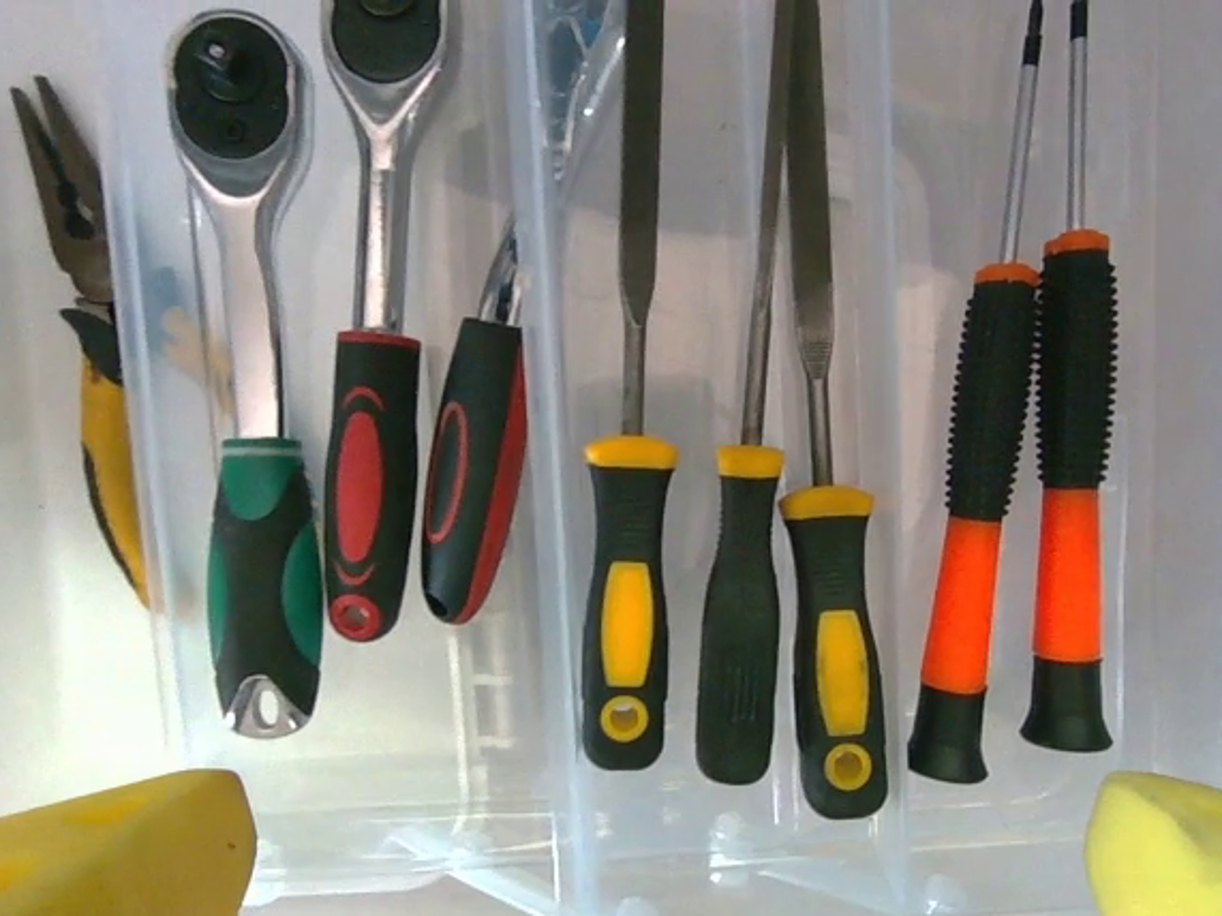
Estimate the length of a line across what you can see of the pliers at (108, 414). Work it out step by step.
Real span ≈ 16.0 cm
Edge pixels: (44, 78), (145, 604)
Apparent span = √((145 − 44)² + (604 − 78)²) = 536 px
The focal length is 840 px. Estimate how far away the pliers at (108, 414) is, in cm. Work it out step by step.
Depth = focal length × real span / apparent span = 840 × 16.0 / 536 = 25.1 cm
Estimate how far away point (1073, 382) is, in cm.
15.1
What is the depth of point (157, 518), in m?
0.265
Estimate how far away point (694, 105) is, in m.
0.258
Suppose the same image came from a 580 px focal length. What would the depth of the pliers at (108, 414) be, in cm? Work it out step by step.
Depth = focal length × real span / apparent span = 580 × 16.0 / 536 = 17.3 cm
